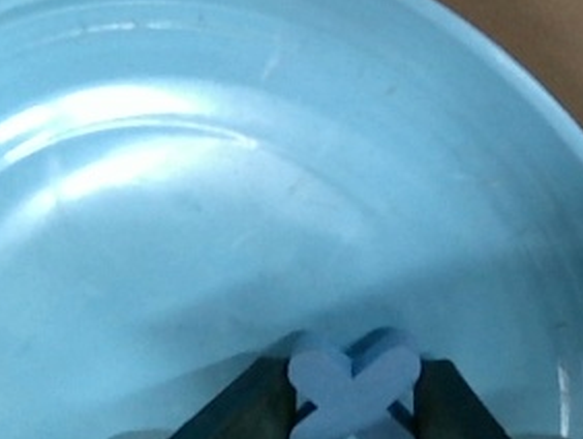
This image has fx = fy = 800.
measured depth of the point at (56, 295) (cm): 17.3
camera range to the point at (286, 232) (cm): 16.0
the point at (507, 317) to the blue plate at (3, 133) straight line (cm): 10.4
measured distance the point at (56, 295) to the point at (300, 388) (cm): 5.5
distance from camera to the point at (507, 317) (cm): 15.5
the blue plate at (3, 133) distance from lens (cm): 16.4
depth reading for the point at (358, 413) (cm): 15.1
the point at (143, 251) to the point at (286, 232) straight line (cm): 2.9
